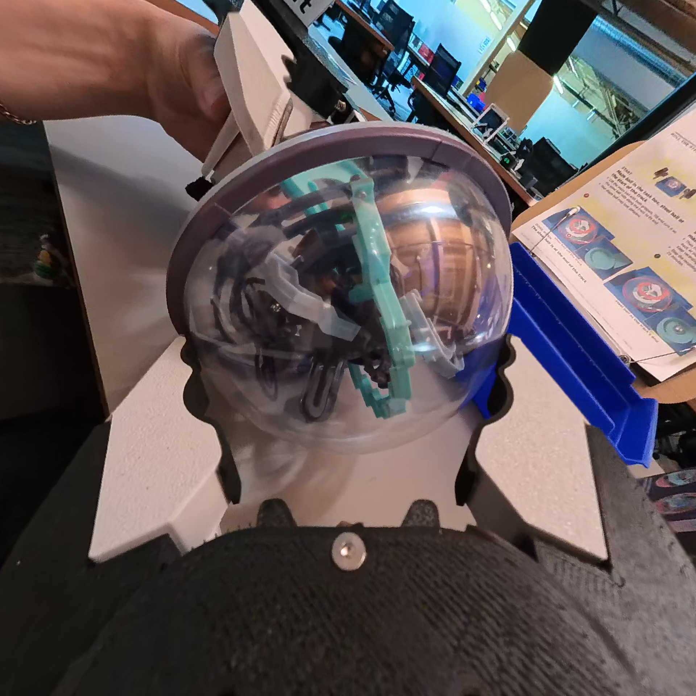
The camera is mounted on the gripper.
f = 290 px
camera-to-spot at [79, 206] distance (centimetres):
20.4
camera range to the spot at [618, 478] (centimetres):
6.5
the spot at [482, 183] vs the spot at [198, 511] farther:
spot at [482, 183]
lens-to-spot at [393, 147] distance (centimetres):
8.9
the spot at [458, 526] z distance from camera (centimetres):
22.8
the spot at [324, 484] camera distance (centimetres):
19.0
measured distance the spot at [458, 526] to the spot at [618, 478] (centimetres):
19.8
